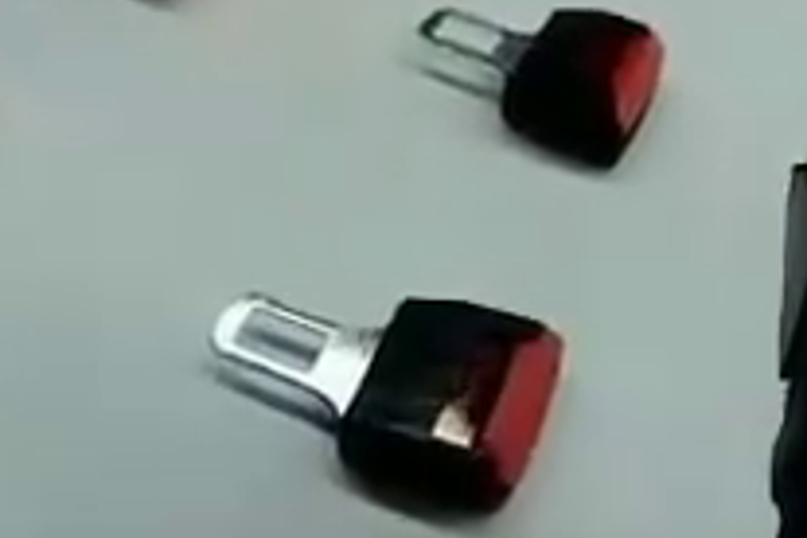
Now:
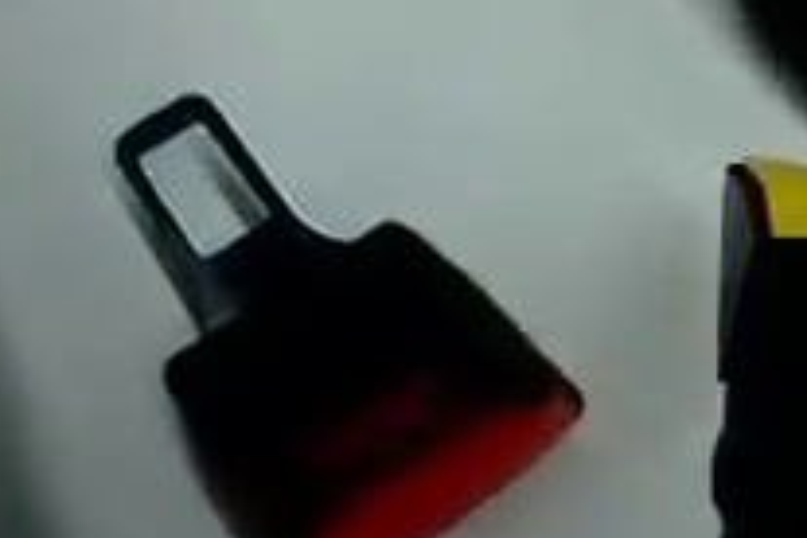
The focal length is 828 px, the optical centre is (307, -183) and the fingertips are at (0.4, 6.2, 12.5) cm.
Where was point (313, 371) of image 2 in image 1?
[423, 383]
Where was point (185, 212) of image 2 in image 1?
[277, 360]
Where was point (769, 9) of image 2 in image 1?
[531, 127]
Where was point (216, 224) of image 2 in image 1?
[302, 358]
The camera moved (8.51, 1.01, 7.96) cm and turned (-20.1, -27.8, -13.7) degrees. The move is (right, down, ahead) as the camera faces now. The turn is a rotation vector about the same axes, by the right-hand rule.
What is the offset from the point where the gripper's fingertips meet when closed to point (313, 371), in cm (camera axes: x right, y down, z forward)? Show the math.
In image 1: (423, 383)
Lens distortion: large, but it has little effect on this depth
With the camera's turn undone = (423, 383) rotated by (20.1, 27.8, 13.7) degrees = (722, 135)
Shift in x = 722 - 313 = 409 px
Pixels from centre = 722 - 307 = 415 px
Depth = (focal length · move right - pixels from centre · move ahead) / shift = (828 · 8.51 - 415 · 7.96) / 409 = (7046.28 - 3303.4) / 409 = 3742.88 / 409 = 9.2 cm
Right of the camera ≈ 0.1 cm
Down from the camera ≈ 7.4 cm
From the fingertips = (right, down, depth) - fingertips = (0.1, 7.4, 9.2) - (0.4, 6.2, 12.5) = (-0.3, 1.2, -3.3) cm
Between the fingers? maybe
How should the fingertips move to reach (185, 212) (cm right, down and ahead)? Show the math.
In image 1: (277, 360)
Lens distortion: too large to triangulate
Depth by eye ≈ 13.4 cm
Right of the camera ≈ -2.2 cm
Down from the camera ≈ 7.0 cm
From the fingertips = (right, down, depth) - fingertips = (-2.2, 7.0, 13.4) - (0.4, 6.2, 12.5) = (-2.6, 0.8, 0.9) cm
Between the fingers? maybe
